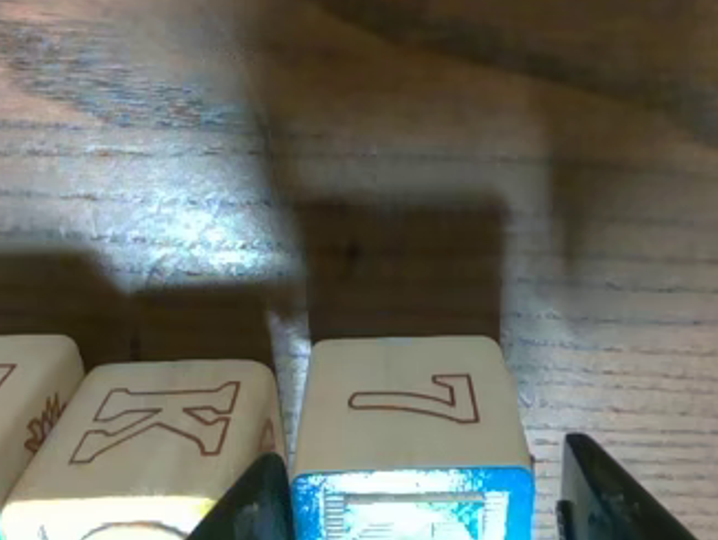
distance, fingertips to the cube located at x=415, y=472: 1.2 centimetres
